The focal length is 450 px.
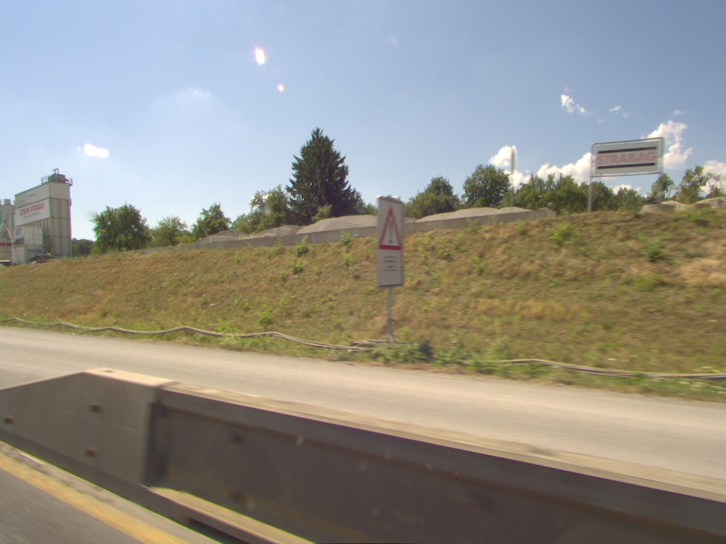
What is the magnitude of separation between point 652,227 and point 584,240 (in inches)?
77.2

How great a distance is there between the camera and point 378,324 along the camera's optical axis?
13.0m

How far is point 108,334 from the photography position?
14.7 m

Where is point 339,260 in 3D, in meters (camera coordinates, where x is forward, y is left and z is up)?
(17.82, 0.95, 0.42)

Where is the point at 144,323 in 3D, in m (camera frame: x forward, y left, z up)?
(17.24, 8.46, -1.93)

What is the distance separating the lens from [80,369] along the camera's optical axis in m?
8.23

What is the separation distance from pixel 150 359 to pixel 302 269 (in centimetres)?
932

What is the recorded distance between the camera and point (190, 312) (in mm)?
17991

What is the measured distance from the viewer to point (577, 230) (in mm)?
14036

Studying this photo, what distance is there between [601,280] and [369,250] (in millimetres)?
8386

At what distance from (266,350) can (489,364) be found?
5.58m

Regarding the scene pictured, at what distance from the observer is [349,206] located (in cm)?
7875

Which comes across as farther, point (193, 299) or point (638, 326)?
point (193, 299)

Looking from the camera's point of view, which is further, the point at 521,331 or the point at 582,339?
the point at 521,331

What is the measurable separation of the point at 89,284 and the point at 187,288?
8954 mm

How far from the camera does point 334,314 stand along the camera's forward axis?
14.4 meters

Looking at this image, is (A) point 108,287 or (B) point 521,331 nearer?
(B) point 521,331

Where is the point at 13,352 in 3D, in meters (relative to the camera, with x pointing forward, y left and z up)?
(10.24, 8.01, -1.78)

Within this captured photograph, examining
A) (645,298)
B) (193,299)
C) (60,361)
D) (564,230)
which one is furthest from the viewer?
(193,299)

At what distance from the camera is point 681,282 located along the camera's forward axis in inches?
430

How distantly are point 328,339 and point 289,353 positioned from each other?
2.55 m

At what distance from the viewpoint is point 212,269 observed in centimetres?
2156

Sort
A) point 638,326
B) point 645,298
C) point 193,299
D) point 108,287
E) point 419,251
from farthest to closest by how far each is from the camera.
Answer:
1. point 108,287
2. point 193,299
3. point 419,251
4. point 645,298
5. point 638,326
